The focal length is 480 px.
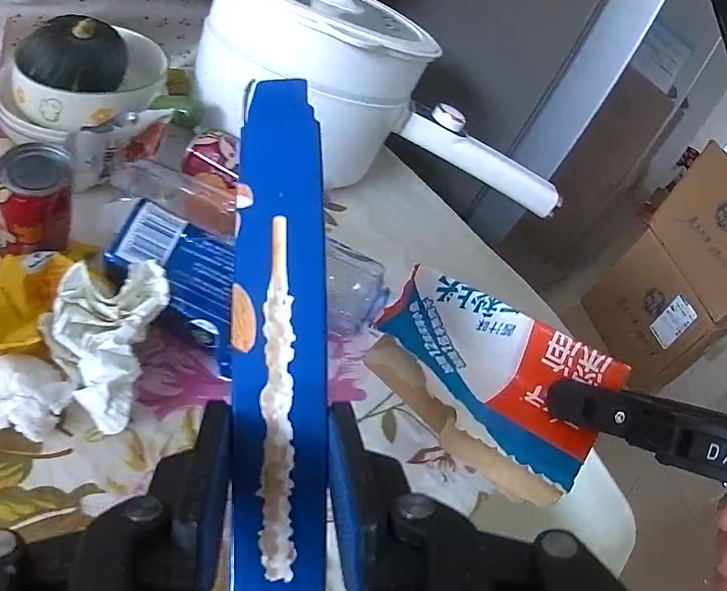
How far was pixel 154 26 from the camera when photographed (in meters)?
0.479

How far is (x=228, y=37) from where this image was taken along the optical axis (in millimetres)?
367

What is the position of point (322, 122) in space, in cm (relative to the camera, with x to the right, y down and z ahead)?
(-3.2, -15.3, 40.6)

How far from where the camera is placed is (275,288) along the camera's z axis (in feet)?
0.395

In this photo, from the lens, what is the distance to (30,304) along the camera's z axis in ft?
0.765

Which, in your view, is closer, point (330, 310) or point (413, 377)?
point (413, 377)

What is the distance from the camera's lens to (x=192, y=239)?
0.938ft

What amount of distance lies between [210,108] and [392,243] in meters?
0.221

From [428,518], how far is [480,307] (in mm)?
166

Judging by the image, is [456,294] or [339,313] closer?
[456,294]

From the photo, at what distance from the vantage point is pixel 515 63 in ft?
1.963

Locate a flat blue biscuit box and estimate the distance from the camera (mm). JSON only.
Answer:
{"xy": [278, 304], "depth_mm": 119}

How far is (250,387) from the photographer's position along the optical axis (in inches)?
4.42

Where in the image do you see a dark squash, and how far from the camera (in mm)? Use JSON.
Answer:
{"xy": [74, 58], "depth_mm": 307}

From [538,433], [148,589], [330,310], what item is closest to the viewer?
[148,589]

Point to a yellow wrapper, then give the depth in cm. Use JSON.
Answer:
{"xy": [12, 313], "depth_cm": 22.3}

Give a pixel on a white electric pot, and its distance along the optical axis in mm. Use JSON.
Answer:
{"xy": [322, 63], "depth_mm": 361}

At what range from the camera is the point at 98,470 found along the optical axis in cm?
22.2

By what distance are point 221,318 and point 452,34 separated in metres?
0.602

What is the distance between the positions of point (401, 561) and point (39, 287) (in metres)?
0.265

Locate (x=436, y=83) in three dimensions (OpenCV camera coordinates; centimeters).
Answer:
(12.5, -33.0, 70.5)

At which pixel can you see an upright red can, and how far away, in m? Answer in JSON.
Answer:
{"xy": [34, 196], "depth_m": 0.223}
